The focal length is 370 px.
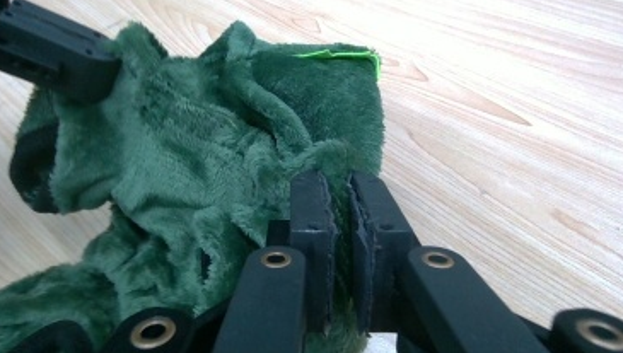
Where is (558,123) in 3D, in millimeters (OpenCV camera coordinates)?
(153, -33, 232)

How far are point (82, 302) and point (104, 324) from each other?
0.72 inches

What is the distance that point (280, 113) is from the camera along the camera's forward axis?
0.385 feet

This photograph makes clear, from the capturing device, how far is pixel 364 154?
0.357 feet

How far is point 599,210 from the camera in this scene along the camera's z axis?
0.648 ft

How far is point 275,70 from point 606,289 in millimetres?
180

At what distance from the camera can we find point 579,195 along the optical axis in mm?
203

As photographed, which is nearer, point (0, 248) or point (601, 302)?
point (601, 302)

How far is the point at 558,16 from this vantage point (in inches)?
11.53

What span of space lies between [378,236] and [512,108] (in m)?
0.212

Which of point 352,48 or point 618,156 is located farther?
point 618,156

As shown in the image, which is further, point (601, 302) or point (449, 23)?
point (449, 23)

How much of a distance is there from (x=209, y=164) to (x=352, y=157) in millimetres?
60

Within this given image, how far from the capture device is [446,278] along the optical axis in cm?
6.5

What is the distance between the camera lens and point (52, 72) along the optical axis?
138mm

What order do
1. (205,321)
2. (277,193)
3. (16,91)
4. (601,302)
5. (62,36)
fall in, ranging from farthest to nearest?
(16,91) > (601,302) > (62,36) > (277,193) > (205,321)

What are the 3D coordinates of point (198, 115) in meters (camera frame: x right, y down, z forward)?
(-0.043, -0.023, 0.141)

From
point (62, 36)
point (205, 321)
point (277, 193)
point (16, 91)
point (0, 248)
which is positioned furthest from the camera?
point (16, 91)

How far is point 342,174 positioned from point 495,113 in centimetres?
18.6

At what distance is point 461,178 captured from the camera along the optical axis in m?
0.215

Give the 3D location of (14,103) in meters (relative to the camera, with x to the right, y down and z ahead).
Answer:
(-0.235, -0.058, 0.285)

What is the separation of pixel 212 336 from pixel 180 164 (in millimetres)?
94

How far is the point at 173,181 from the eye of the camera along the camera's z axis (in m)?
0.144
